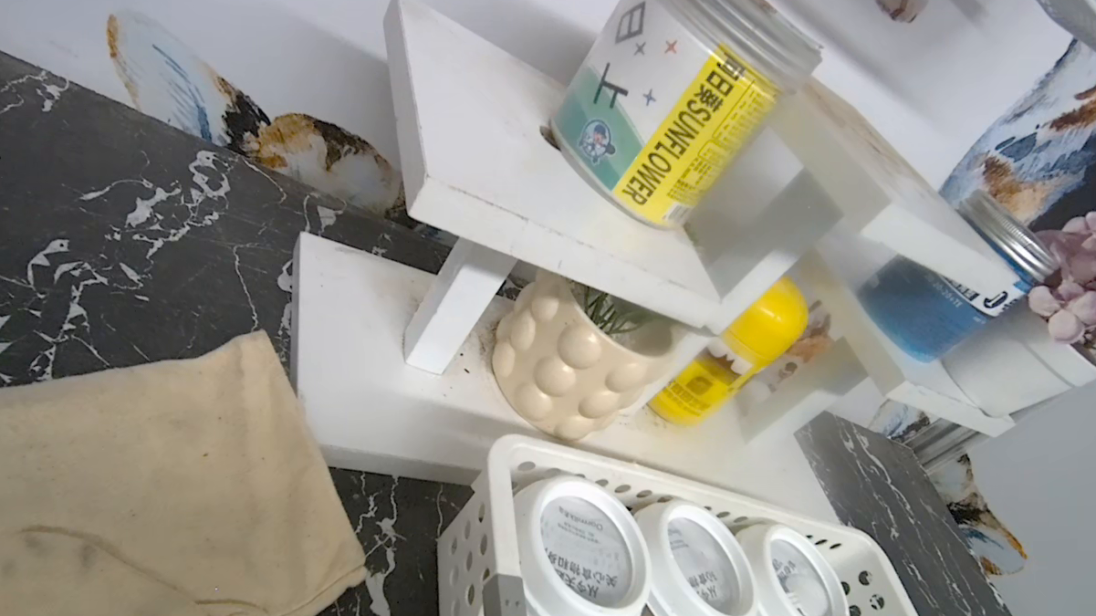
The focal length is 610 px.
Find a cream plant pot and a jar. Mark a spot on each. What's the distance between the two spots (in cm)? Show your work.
Cream plant pot: at (573, 377), depth ~ 35.4 cm
Jar: at (689, 69), depth ~ 24.0 cm
Gap across the image ~ 11.6 cm
Depth gap = 35.4 - 24.0 = 11.4 cm
Straight-line distance = sqrt(gap across the image**2 + depth gap**2) = sqrt(11.6**2 + 11.4**2) = 16.3 cm
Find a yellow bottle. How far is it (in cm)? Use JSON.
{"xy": [768, 328], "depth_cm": 41.6}
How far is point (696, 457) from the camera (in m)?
0.462
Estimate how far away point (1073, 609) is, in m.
0.670
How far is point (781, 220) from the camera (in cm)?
34.4
